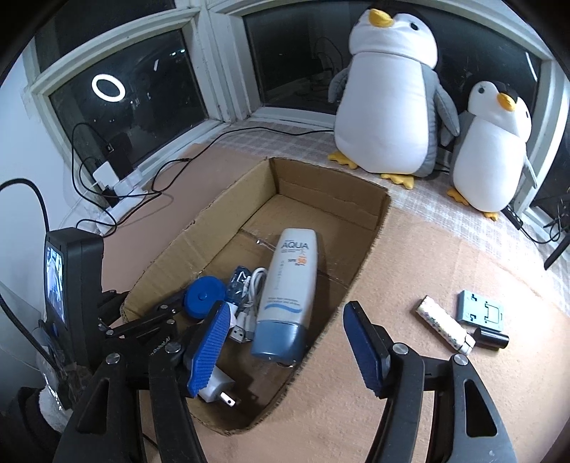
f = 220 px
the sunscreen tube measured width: 4.7 cm
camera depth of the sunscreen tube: 19.0 cm
